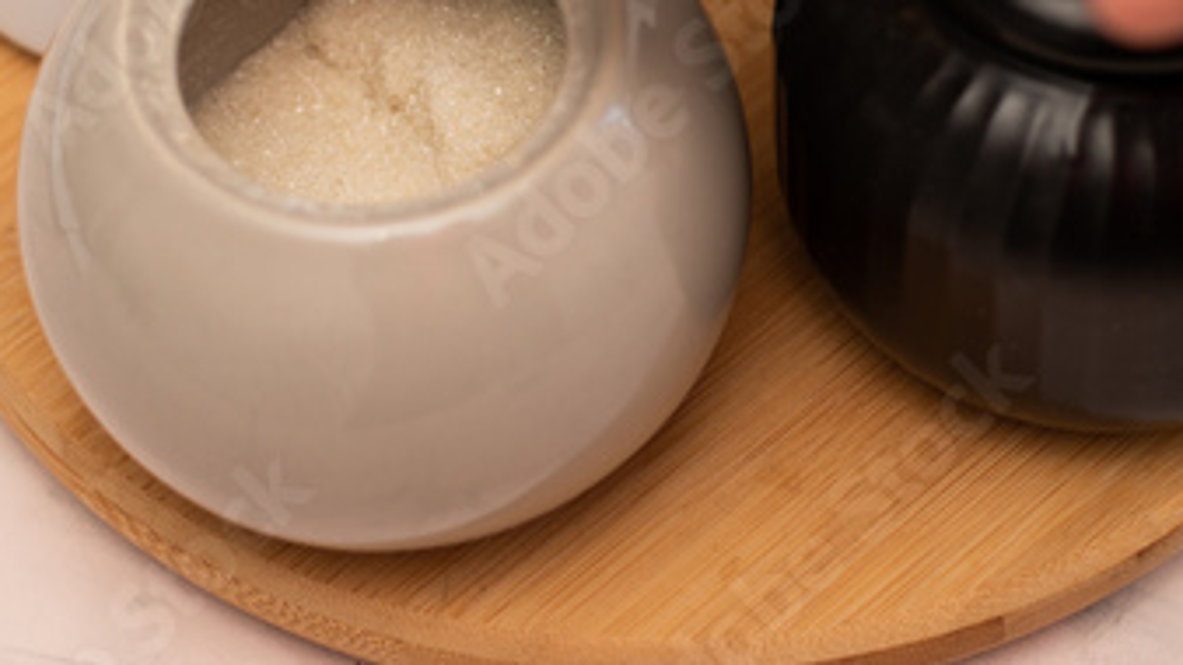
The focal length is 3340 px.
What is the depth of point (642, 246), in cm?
46.5
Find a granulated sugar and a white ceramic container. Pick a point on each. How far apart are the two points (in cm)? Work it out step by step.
Granulated sugar: at (390, 89), depth ≈ 49.5 cm
White ceramic container: at (376, 295), depth ≈ 45.1 cm
Difference across the image ≈ 2.8 cm
Depth difference = 49.5 − 45.1 = 4.4 cm
Straight-line distance = √(difference across the image² + depth difference²) = √(2.8² + 4.4²) = 5.2 cm
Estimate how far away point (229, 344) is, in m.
0.457
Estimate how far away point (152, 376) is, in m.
0.466
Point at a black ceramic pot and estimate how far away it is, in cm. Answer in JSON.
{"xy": [1062, 148], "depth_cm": 46.3}
